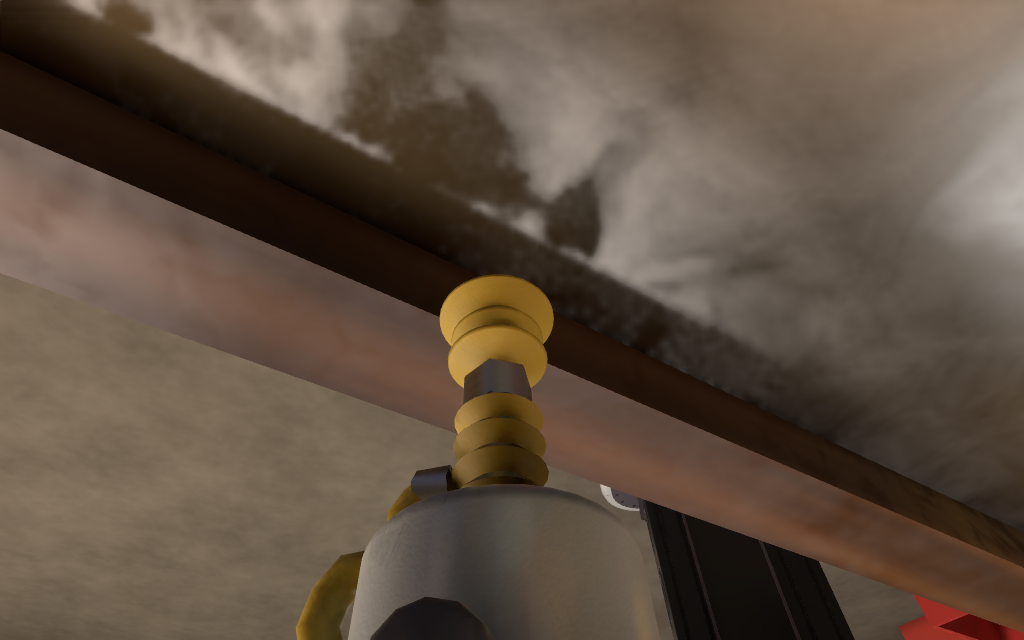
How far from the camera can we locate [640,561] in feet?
0.244

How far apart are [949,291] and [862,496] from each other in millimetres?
122

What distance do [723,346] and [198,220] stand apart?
0.243 meters

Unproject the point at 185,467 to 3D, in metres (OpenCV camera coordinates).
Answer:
(-0.960, 0.434, 1.671)

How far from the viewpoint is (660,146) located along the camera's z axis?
223mm

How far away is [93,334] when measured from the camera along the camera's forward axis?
1.336 meters

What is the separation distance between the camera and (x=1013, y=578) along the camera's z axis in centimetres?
38.7

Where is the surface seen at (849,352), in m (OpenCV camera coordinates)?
(0.178, 0.017, 0.299)

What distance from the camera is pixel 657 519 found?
48.35 inches

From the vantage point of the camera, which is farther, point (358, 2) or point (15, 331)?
point (15, 331)

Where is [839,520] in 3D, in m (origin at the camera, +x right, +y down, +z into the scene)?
(0.191, 0.117, 0.331)

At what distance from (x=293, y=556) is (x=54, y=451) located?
31.91 inches

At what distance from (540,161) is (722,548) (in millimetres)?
1135

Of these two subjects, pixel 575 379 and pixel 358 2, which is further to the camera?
pixel 575 379

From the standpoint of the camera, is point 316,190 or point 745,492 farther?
point 745,492

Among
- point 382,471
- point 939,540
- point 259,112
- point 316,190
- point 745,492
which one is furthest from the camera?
point 382,471

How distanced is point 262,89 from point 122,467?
73.53 inches

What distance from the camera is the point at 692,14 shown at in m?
0.193

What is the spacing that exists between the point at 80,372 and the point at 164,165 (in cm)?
155.3

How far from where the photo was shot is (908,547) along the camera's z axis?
355mm

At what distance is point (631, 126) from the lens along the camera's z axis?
21.8 centimetres

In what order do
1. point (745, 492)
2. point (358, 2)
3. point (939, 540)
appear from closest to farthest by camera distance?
1. point (358, 2)
2. point (745, 492)
3. point (939, 540)

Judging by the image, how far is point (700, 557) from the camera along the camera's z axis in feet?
3.745
